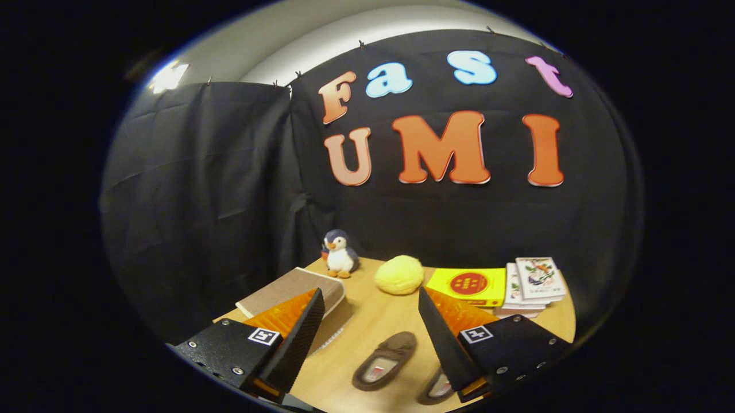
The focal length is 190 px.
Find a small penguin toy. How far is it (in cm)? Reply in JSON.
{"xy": [340, 254], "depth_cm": 75.8}
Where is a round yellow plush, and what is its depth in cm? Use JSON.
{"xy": [399, 274], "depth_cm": 58.1}
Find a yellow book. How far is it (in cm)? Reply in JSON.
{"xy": [468, 285], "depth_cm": 50.3}
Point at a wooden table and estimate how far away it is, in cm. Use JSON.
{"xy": [368, 318], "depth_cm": 50.1}
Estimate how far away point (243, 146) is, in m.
0.855
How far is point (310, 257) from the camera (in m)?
1.220
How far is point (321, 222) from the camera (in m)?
1.196
